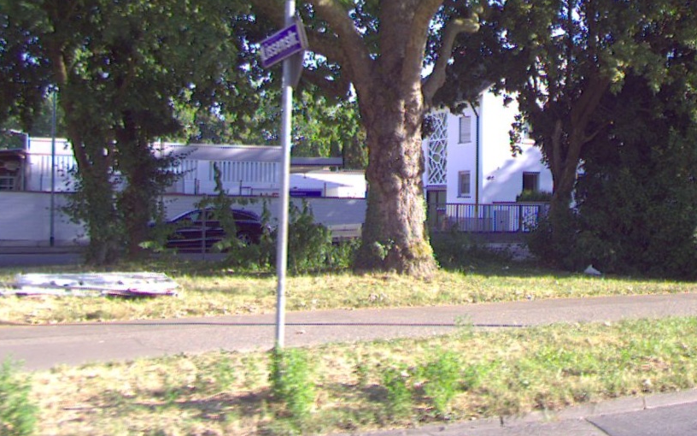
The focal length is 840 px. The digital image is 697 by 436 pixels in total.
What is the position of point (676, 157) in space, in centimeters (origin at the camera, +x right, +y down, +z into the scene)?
(693, -122, 1715)

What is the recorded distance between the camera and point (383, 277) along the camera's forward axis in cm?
1447

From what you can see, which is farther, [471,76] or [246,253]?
[471,76]

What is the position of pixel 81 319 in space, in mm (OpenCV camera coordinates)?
(-3176, 1155, 10527)

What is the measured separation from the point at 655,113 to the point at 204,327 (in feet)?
43.5

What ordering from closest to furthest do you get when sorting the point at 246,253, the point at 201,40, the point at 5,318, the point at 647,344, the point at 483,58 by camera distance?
1. the point at 647,344
2. the point at 5,318
3. the point at 201,40
4. the point at 246,253
5. the point at 483,58

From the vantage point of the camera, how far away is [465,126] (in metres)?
43.4

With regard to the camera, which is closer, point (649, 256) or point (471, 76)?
point (649, 256)

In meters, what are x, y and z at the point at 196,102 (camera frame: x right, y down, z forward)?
(-3.33, -2.49, 19.03)

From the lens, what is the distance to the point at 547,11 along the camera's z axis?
1833 centimetres

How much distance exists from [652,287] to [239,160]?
24223 mm

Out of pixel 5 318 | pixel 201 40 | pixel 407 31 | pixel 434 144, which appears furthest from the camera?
pixel 434 144

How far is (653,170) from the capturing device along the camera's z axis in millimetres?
17376

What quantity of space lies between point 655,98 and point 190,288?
11.8 meters

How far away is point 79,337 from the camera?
30.1 ft

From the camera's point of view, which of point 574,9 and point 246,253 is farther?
point 574,9

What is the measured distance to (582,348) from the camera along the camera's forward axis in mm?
7811

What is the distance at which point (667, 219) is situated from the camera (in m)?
17.1

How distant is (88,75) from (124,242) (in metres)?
4.40

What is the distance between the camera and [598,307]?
467 inches

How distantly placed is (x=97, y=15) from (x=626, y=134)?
38.7 feet

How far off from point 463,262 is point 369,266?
10.0ft

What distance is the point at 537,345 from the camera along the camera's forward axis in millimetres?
7910
